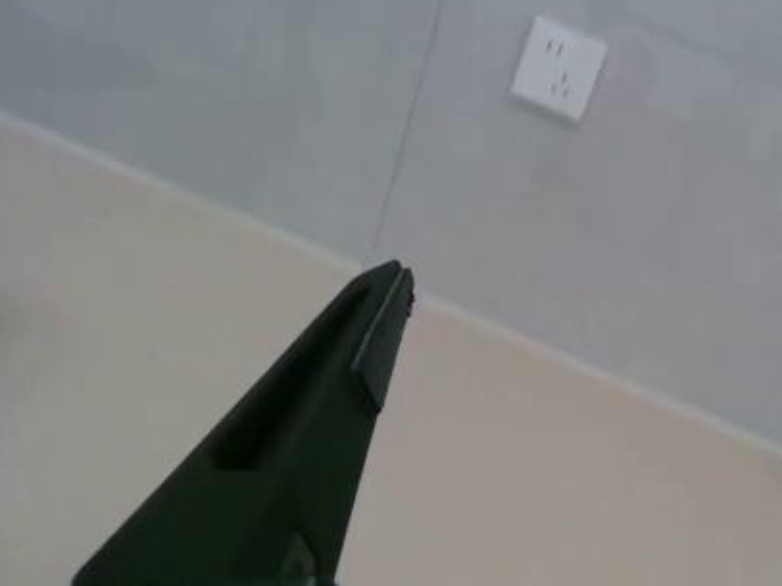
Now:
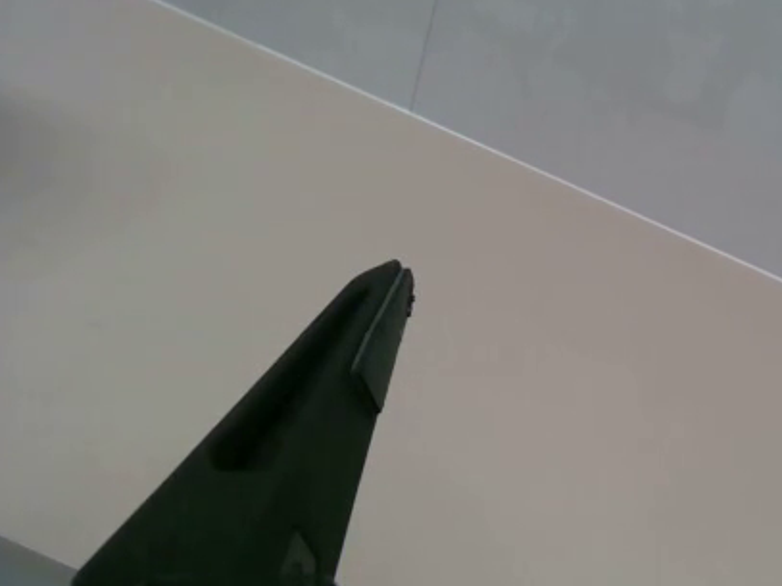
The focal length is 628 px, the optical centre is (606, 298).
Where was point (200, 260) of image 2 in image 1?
[151, 440]
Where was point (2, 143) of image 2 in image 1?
out of view
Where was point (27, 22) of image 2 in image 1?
[8, 191]
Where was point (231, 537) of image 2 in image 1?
on the gripper
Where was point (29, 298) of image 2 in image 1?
out of view
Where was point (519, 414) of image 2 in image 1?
out of view
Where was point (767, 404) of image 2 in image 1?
[719, 562]
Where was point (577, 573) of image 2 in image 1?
out of view
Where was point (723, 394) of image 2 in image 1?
[674, 555]
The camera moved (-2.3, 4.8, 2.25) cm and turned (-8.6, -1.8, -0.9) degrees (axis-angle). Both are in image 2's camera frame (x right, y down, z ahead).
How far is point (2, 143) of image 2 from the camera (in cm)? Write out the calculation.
Match in image 1: out of view, so can't triangulate
Depth by eye ≈ 39.9 cm
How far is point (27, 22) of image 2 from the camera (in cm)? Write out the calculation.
Match in image 1: (8, 191)
Lens distortion: too large to triangulate
Depth by eye ≈ 51.3 cm
